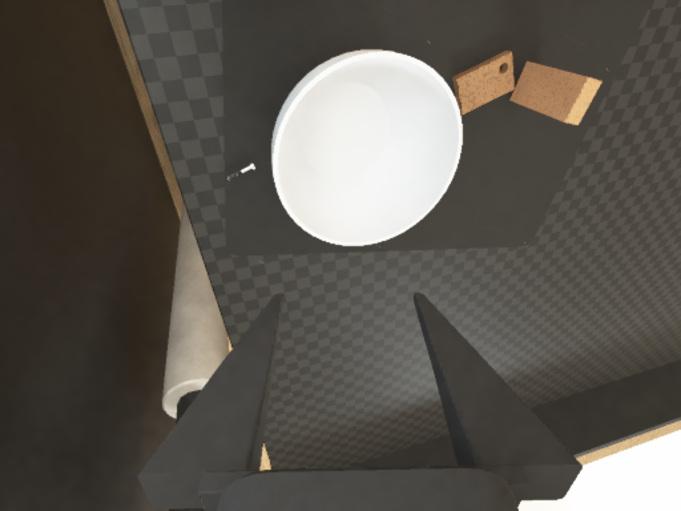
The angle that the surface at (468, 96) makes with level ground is 0 degrees.
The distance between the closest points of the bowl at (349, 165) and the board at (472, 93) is 0.058 m.
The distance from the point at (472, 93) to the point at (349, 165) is 0.145 m.
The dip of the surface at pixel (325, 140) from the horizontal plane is 0 degrees.
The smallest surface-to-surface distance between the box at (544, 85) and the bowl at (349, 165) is 0.107 m.
